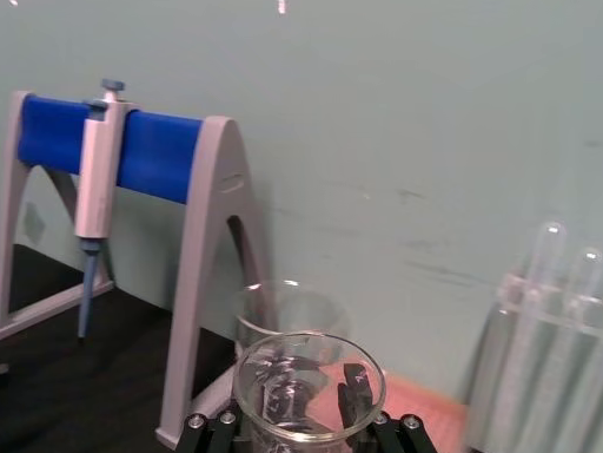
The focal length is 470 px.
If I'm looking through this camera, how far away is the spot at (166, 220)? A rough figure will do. around 55 cm
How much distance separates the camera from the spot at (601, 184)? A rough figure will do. around 31 cm
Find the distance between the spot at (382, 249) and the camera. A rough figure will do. around 41 cm
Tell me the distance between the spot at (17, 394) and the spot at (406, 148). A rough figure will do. around 43 cm
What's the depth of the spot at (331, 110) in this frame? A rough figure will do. around 40 cm
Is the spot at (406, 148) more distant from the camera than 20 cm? yes
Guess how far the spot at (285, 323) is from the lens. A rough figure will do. around 45 cm
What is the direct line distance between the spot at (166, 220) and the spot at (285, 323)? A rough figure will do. around 21 cm
